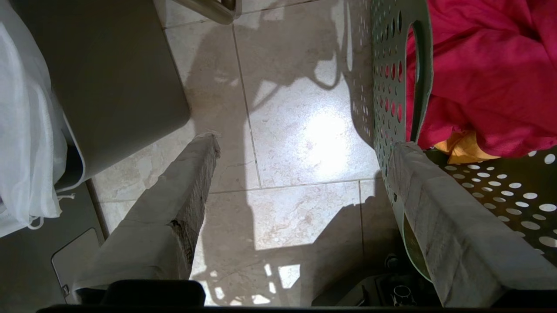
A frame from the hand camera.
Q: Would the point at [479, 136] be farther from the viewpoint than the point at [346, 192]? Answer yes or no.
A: No.
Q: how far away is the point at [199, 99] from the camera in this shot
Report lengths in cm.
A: 60.3 centimetres.
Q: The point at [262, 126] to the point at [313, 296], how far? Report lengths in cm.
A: 41.6 centimetres.
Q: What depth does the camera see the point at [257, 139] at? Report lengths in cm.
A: 61.8 centimetres.
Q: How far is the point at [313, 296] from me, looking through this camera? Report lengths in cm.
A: 66.4 centimetres.
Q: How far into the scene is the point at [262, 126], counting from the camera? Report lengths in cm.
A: 60.4 centimetres.
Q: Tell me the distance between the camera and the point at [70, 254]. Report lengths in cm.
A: 60.3 centimetres.
